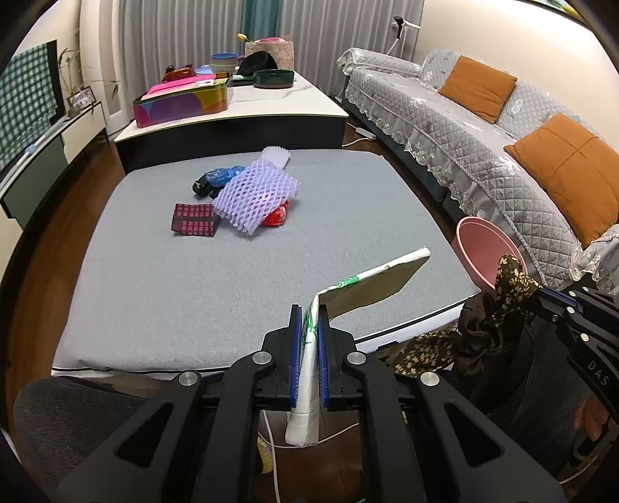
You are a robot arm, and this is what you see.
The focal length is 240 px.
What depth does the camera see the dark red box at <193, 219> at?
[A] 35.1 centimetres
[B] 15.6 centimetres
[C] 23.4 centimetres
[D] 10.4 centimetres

A

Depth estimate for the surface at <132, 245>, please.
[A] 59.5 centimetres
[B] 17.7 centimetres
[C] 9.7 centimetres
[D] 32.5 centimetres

D

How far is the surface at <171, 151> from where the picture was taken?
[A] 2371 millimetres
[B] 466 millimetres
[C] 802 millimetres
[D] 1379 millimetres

B

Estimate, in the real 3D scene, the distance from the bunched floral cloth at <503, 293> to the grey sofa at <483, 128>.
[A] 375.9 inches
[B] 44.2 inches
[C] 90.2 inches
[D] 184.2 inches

B

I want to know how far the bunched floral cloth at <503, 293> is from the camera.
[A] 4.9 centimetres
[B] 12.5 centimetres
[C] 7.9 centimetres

B

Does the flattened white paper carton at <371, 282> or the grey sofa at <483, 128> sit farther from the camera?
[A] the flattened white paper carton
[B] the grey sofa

B

